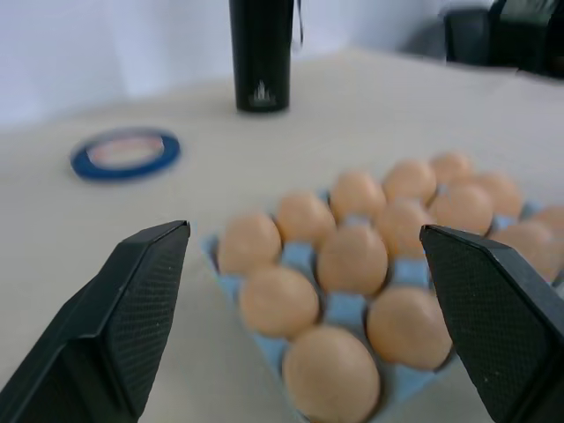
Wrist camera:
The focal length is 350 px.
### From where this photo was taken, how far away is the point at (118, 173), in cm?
34.0

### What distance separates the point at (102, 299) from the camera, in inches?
2.4

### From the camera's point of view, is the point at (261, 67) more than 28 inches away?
no

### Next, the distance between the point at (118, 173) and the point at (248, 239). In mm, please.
204

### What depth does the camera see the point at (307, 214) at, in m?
0.215

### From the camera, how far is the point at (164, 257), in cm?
8.1

